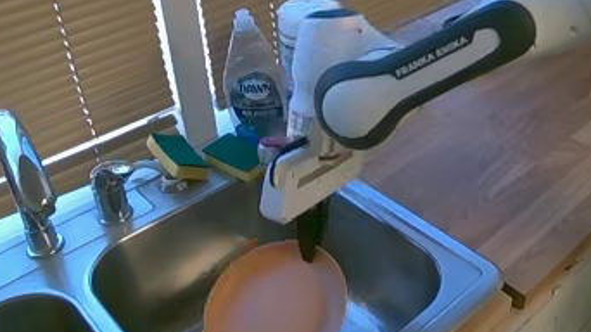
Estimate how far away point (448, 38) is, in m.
0.721
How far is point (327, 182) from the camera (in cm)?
93.2
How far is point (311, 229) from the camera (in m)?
0.940
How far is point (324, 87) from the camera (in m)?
0.775
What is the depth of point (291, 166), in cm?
84.5
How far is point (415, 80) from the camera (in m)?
0.735
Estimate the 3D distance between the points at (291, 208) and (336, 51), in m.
0.205
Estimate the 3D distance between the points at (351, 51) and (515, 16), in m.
0.228
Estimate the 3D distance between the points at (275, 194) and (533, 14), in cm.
37.6
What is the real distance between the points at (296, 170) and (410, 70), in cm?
21.6
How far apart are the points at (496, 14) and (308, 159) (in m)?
0.314
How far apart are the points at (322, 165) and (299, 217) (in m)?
0.085
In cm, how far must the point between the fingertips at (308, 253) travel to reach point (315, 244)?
2.1
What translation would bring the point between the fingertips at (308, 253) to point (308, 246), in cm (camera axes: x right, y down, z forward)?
0.1, -1.4, -1.7
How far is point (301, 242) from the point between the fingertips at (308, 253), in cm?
2.3
